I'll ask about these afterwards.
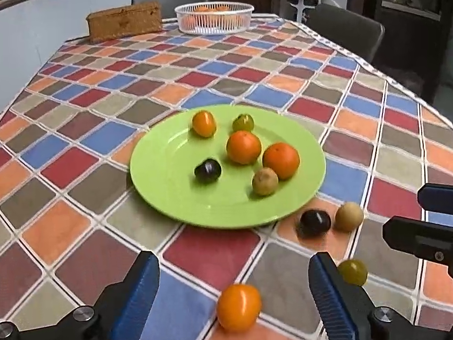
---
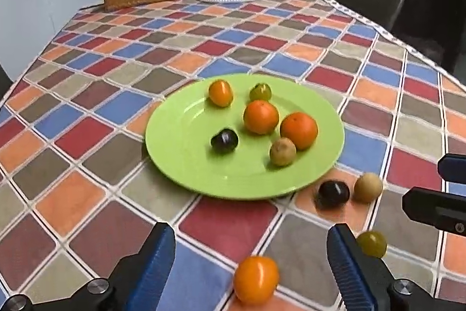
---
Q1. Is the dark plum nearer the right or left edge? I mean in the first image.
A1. Right

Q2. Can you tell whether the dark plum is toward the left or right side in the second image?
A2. Right

